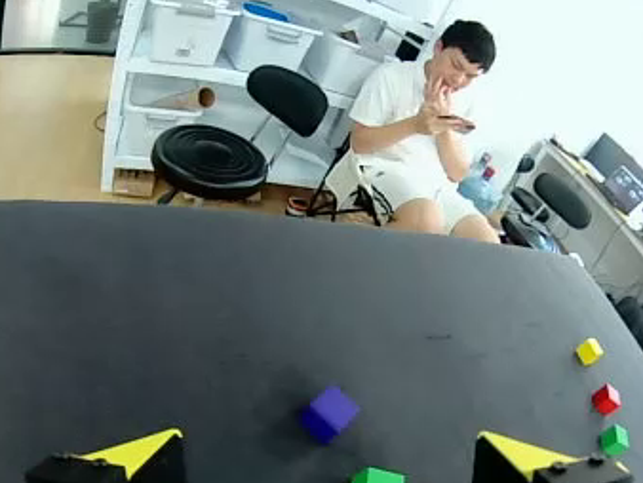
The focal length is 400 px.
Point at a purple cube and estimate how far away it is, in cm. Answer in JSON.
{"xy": [330, 415], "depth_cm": 28.7}
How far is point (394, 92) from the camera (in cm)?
132.1
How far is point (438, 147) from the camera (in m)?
1.45
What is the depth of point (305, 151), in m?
1.90
